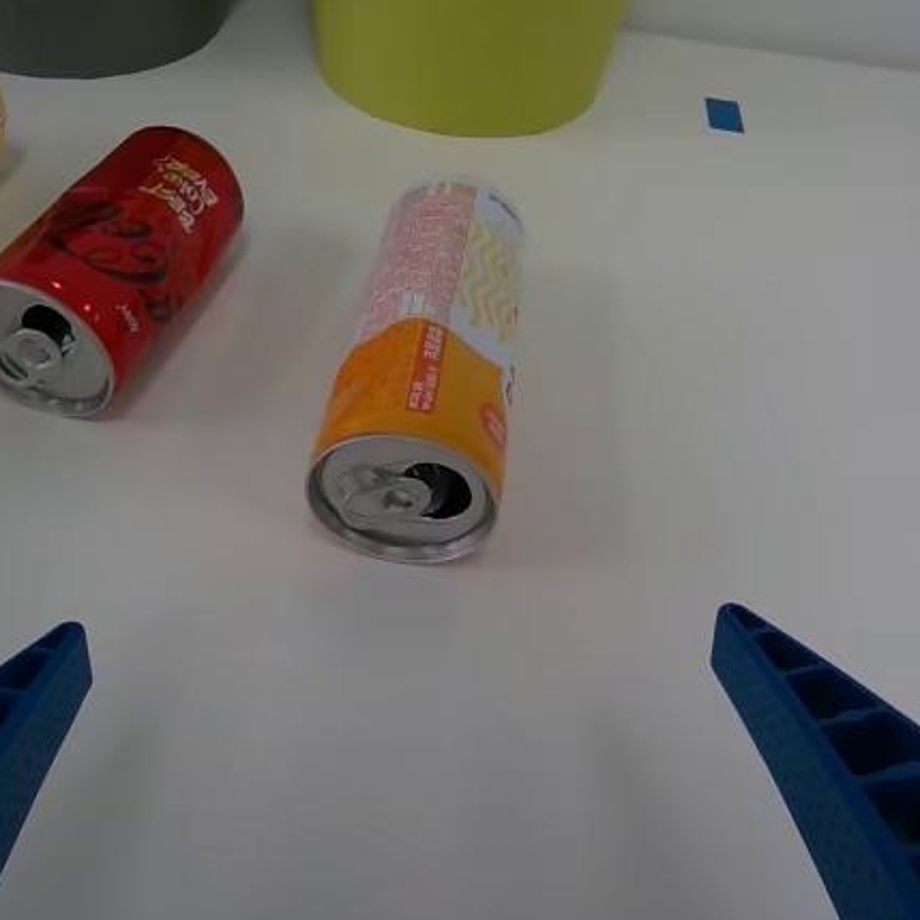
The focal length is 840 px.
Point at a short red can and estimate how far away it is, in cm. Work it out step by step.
Pixel: (67, 314)
Endpoints: (50, 210), (165, 325)
Size in the image = sqrt((165 - 50)^2 + (325 - 210)^2) = 163 px
Physical size: about 5.0 cm
Depth = focal length * physical size / size in the image = 840 * 5.0 / 163 = 25.8 cm
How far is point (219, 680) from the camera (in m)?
0.214
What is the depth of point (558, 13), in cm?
38.2
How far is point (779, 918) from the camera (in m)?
0.186
